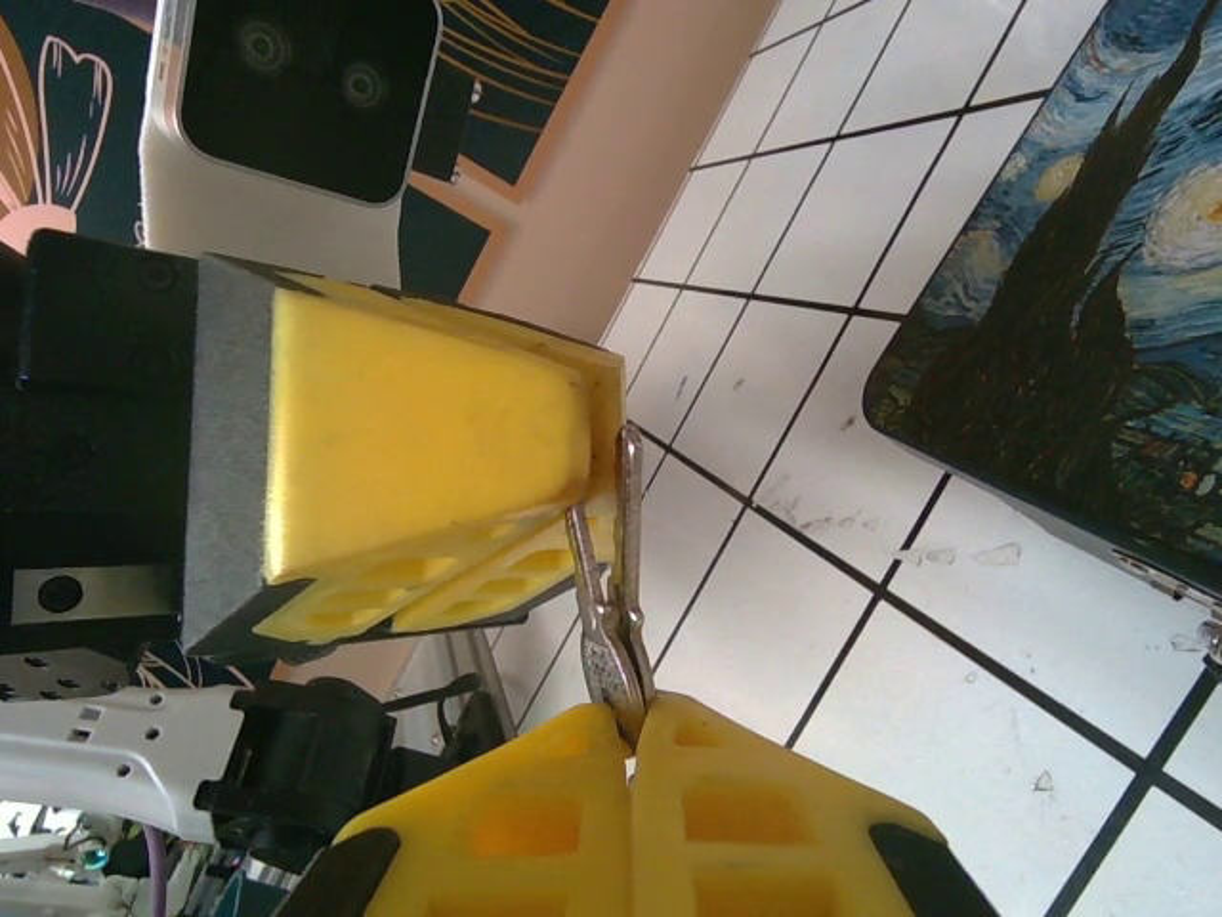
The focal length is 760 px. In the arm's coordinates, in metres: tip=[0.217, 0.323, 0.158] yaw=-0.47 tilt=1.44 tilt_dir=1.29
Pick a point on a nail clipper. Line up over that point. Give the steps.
Nail clipper: pixel (611, 612)
Spot straight below the gripper: below the picture
Offset right in the picture ~ 0.008 m
Offset up in the picture ~ 0.012 m
Picture right, in the arm's axes = (cos(yaw), sin(yaw)) = (cos(-0.47), sin(-0.47)) = (0.892, -0.453)
Picture up, in the arm's axes = (-sin(yaw), cos(yaw)) = (0.453, 0.892)
Move = offset right * picture right + offset up * picture up = 0.008 * (0.892, -0.453) + 0.012 * (0.453, 0.892) = (0.013, 0.007) m
Target = tip + move = (0.217, 0.323) + (0.013, 0.007) = (0.230, 0.330) m
Distance to move = sqrt(0.013**2 + 0.007**2) = 0.015 m
Already lined up (within 0.02 m)? 0.015 < 0.02, so yes
